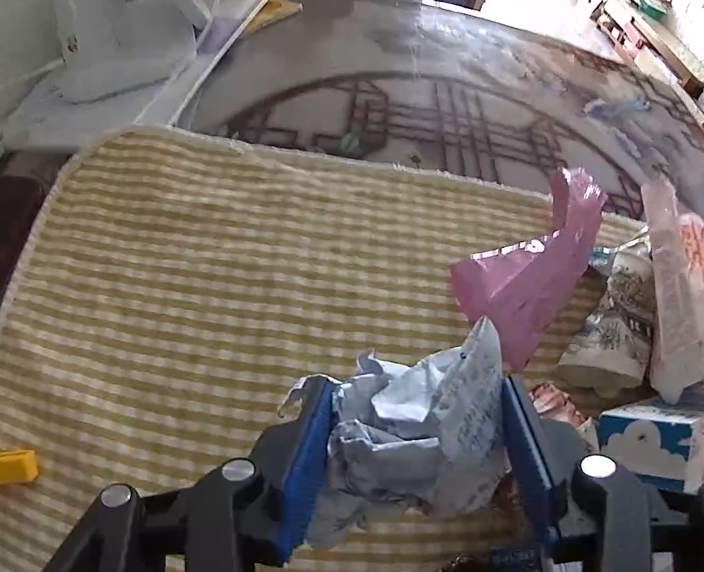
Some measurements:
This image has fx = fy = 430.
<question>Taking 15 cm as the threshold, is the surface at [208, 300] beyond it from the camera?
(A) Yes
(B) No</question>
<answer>(A) Yes</answer>
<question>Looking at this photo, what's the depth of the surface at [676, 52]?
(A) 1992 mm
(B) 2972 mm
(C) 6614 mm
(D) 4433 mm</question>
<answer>(A) 1992 mm</answer>
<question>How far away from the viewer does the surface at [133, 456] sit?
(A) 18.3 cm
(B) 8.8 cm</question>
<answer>(A) 18.3 cm</answer>
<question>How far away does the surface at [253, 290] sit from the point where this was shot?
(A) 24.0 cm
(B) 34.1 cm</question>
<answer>(A) 24.0 cm</answer>
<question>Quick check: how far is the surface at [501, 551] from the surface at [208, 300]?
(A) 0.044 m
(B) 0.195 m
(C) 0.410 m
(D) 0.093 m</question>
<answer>(B) 0.195 m</answer>
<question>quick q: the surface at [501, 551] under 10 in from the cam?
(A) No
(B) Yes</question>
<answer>(B) Yes</answer>
